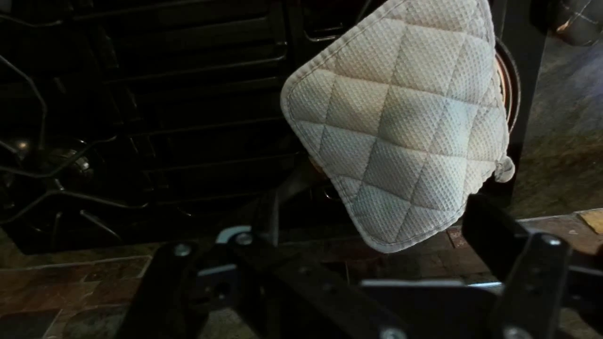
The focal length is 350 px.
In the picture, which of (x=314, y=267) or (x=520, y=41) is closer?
(x=314, y=267)

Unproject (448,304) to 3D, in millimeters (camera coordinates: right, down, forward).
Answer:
(37, 34, 89)

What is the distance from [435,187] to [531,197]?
305 millimetres

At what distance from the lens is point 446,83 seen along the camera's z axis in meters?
0.292

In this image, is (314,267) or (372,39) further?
(372,39)

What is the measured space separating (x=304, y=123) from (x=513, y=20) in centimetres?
25.9

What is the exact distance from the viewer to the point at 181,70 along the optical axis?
1.209 ft

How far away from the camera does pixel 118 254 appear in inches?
23.13

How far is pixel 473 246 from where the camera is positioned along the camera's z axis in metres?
0.152

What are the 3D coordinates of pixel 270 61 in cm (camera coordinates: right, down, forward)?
(-3.4, -11.4, 36.0)

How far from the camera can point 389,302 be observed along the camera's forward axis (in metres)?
0.089

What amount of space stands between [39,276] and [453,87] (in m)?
0.693

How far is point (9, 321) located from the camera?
1.735 feet

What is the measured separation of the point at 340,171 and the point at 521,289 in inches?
10.51

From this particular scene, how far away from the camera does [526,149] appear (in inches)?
18.69

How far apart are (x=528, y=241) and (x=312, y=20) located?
0.314 m

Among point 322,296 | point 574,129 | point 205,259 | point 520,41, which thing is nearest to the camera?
point 322,296

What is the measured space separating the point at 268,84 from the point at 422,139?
0.178m

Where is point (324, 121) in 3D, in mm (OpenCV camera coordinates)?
(20, -48, 331)

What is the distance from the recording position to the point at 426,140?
30.3 cm

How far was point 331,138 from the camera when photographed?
0.335m

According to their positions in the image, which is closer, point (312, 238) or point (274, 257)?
point (274, 257)

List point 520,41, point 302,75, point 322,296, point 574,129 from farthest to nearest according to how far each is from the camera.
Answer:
1. point 574,129
2. point 520,41
3. point 302,75
4. point 322,296
